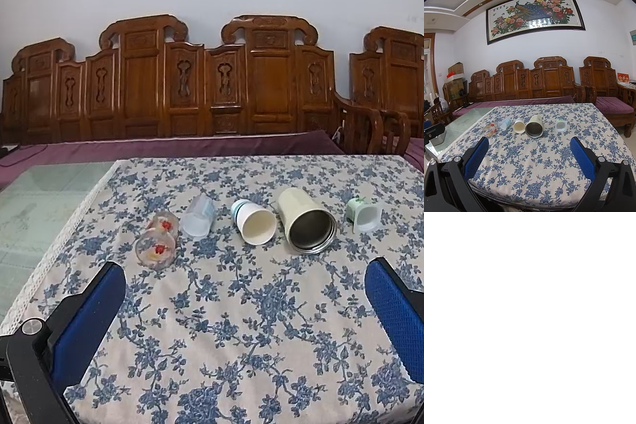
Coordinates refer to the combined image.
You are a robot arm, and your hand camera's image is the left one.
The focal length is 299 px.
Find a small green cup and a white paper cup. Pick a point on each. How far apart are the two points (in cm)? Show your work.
Small green cup: at (364, 214), depth ≈ 56.7 cm
White paper cup: at (254, 221), depth ≈ 53.5 cm
Gap across the image ≈ 22.4 cm
Depth gap = 56.7 - 53.5 = 3.2 cm
Distance = √(gap across the image² + depth gap²) = √(22.4² + 3.2²) = 22.6 cm
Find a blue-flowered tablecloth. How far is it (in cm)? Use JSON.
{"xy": [246, 314], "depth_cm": 39.7}
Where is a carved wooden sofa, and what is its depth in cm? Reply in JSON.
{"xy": [197, 101], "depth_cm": 153.7}
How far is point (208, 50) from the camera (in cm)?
148.9
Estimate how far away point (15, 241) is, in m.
0.516
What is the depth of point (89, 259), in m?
0.484
